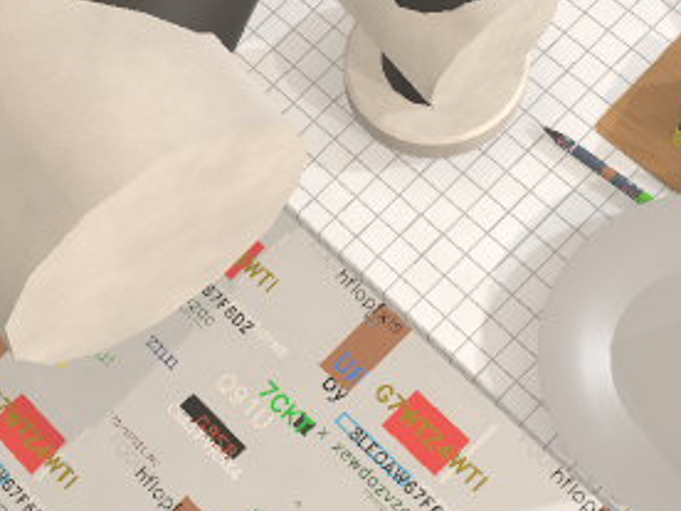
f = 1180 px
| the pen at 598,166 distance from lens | 92 centimeters |
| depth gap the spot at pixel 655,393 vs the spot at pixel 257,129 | 54 centimeters |
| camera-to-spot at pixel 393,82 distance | 91 centimeters |
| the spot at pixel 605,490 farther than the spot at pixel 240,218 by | 46 centimeters |
